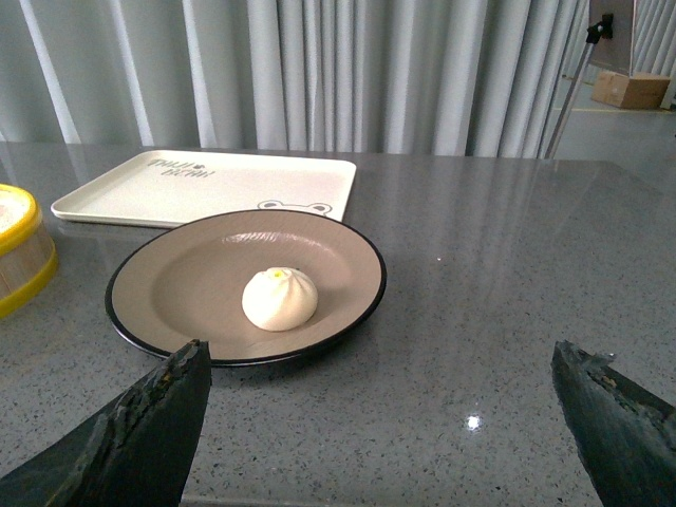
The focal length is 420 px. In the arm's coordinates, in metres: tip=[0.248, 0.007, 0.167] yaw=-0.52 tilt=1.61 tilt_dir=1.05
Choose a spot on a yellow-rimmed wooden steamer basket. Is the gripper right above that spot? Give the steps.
Yellow-rimmed wooden steamer basket: pixel (29, 261)
Going straight down, the gripper lands: below the image
Error right in the image ≈ -0.296 m
Error up in the image ≈ 0.257 m
Image right, in the arm's axes = (cos(yaw), sin(yaw)) = (cos(-0.52), sin(-0.52)) = (0.868, -0.497)
Image up, in the arm's axes = (-sin(yaw), cos(yaw)) = (0.497, 0.868)
Move = error right * image right + error up * image up = -0.296 * (0.868, -0.497) + 0.257 * (0.497, 0.868) = (-0.129, 0.370) m
Goal = tip + move = (0.248, 0.007) + (-0.129, 0.370) = (0.119, 0.377) m
Length of the move = sqrt((-0.129)^2 + 0.370^2) = 0.392 m
Lined up (within 0.02 m)? 0.392 >= 0.02, so no
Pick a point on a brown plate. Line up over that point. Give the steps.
Brown plate: pixel (174, 293)
Going straight down, the gripper lands: below the image
Error right in the image ≈ -0.152 m
Error up in the image ≈ 0.224 m
Image right, in the arm's axes = (cos(yaw), sin(yaw)) = (cos(-0.52), sin(-0.52)) = (0.868, -0.497)
Image up, in the arm's axes = (-sin(yaw), cos(yaw)) = (0.497, 0.868)
Move = error right * image right + error up * image up = -0.152 * (0.868, -0.497) + 0.224 * (0.497, 0.868) = (-0.021, 0.270) m
Goal = tip + move = (0.248, 0.007) + (-0.021, 0.270) = (0.227, 0.277) m
Length of the move = sqrt((-0.021)^2 + 0.270^2) = 0.271 m
Already lined up (within 0.02 m)? 0.271 >= 0.02, so no
